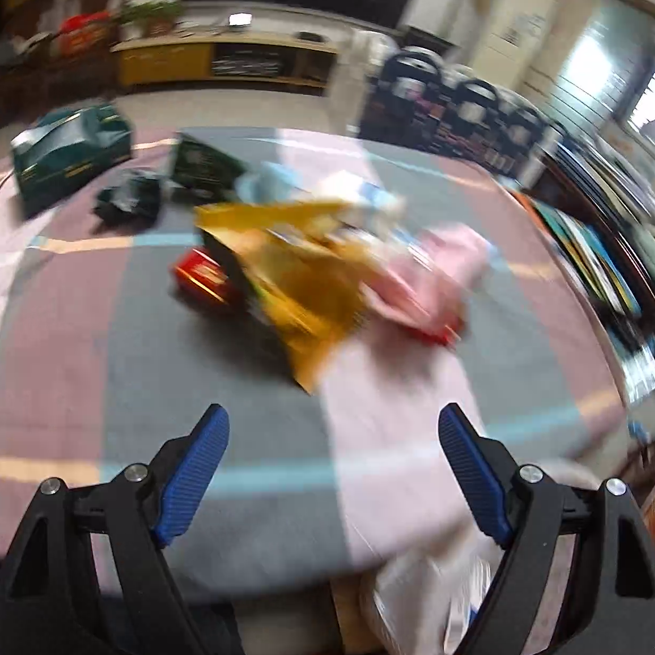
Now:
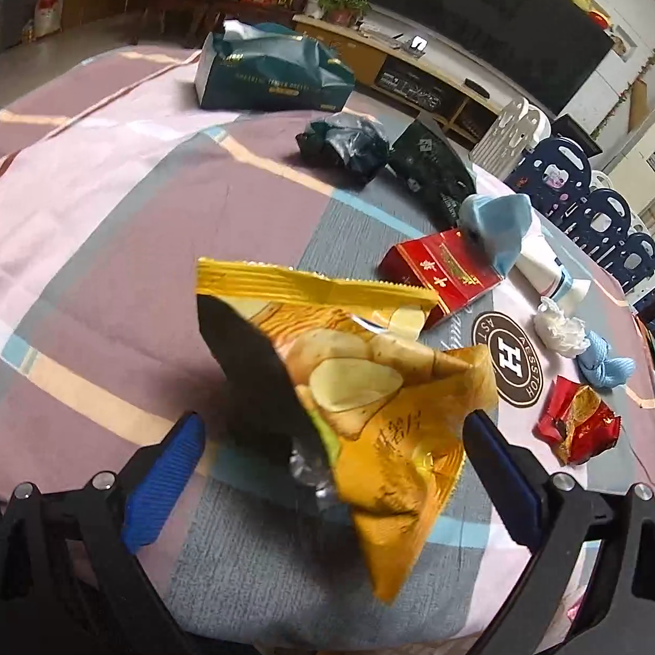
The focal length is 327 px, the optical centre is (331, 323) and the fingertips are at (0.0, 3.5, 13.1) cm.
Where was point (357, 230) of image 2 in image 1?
[155, 264]
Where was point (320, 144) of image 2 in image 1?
[111, 207]
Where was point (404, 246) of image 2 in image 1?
[180, 266]
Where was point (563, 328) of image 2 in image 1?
[375, 252]
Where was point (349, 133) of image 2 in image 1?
[126, 187]
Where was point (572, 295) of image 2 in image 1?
[385, 216]
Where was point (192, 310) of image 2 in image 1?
[65, 385]
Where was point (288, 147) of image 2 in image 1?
[93, 220]
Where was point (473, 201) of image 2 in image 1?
[238, 190]
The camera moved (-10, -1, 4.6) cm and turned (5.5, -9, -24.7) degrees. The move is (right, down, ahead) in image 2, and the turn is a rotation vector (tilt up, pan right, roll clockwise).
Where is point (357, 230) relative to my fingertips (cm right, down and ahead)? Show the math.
Same point in image 1: (155, 264)
Lens distortion: too large to triangulate
Depth by eye: about 22.8 cm
Right of the camera: about 1.8 cm
Down from the camera: about -6.7 cm
From the fingertips = (right, down, depth) - fingertips = (1.8, -6.7, 22.8) - (0.0, 3.5, 13.1) = (1.8, -10.2, 9.7) cm
If I closed now, would that point be between the fingertips? no
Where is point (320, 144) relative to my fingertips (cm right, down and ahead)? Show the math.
Same point in image 1: (111, 207)
Lens distortion: too large to triangulate
Depth by eye: about 23.5 cm
Right of the camera: about -0.9 cm
Down from the camera: about -14.3 cm
From the fingertips = (right, down, depth) - fingertips = (-0.9, -14.3, 23.5) - (0.0, 3.5, 13.1) = (-0.9, -17.8, 10.4) cm
If I closed now, would that point be between the fingertips? no
